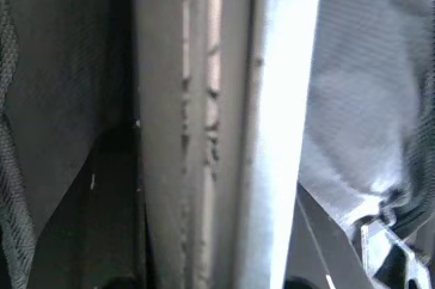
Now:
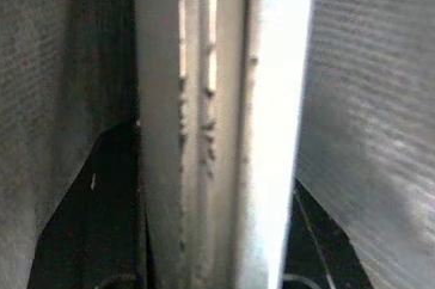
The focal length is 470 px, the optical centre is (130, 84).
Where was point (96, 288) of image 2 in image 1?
on the gripper
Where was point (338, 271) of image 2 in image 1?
on the gripper
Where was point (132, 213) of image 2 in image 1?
on the gripper
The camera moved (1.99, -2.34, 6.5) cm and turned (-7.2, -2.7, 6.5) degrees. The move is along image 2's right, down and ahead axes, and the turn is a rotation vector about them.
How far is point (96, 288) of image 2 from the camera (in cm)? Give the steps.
Same point in image 1: it moves with the camera, so can't triangulate
Depth by eye ≈ 6.0 cm
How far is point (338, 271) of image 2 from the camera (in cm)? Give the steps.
Same point in image 1: it moves with the camera, so can't triangulate
Depth by eye ≈ 6.2 cm
